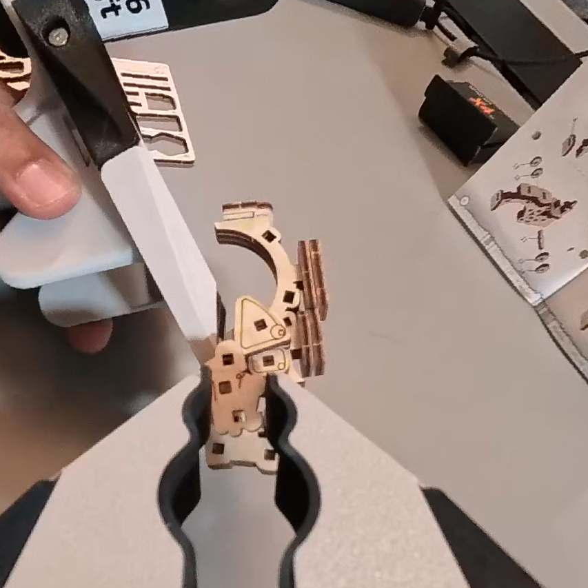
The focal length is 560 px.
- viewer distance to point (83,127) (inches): 6.7
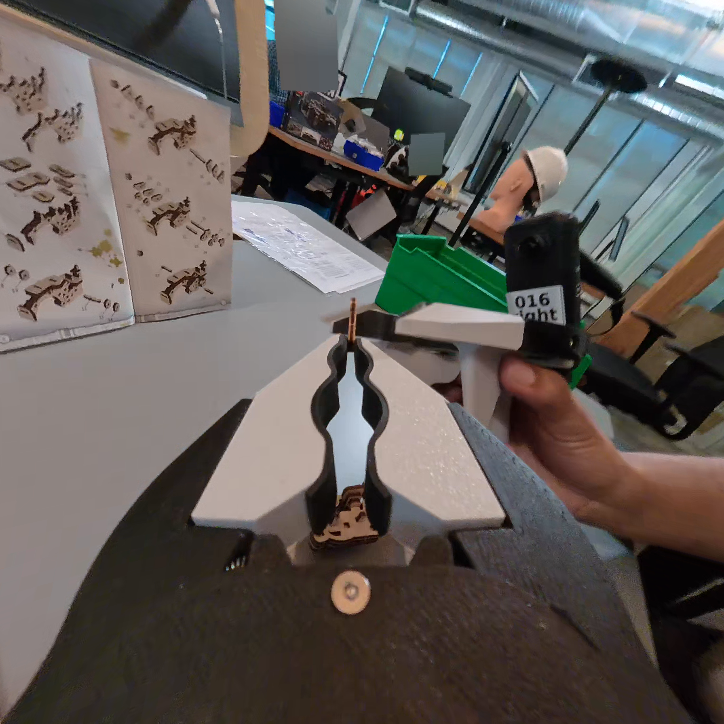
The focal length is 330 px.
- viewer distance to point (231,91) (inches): 11.3
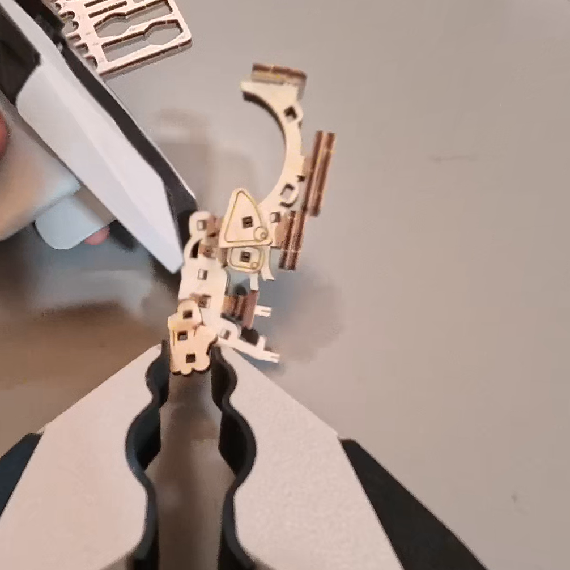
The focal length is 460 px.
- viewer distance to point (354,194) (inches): 8.2
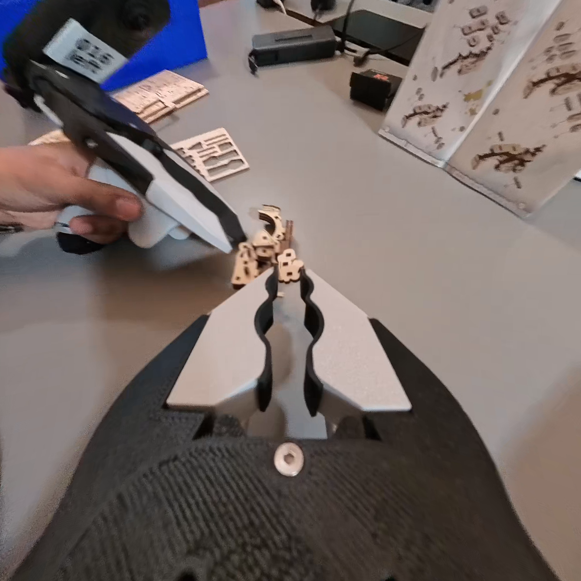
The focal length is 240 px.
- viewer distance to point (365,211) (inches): 9.1
